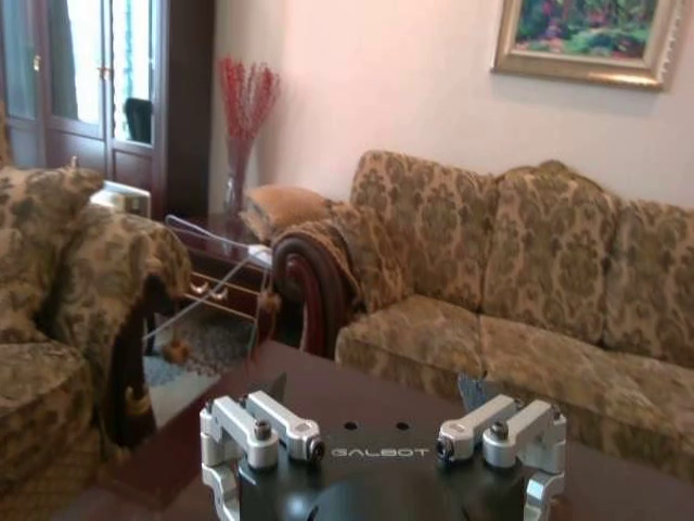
Tell me which of the surface at (476, 203) and the surface at (239, 30) sits nearer to the lens.
A: the surface at (476, 203)
B: the surface at (239, 30)
A
How far from the camera would you say the surface at (360, 320) is?
A: 0.70 metres
B: 1.41 metres
C: 0.34 metres
D: 2.84 metres
B
Find the distance between the surface at (508, 290) and the camera.
A: 0.80 metres
B: 0.55 metres
C: 1.18 metres
D: 1.72 metres
D
What's the distance to the surface at (433, 59) from the camera position?
A: 2.04 metres
B: 4.16 metres
A
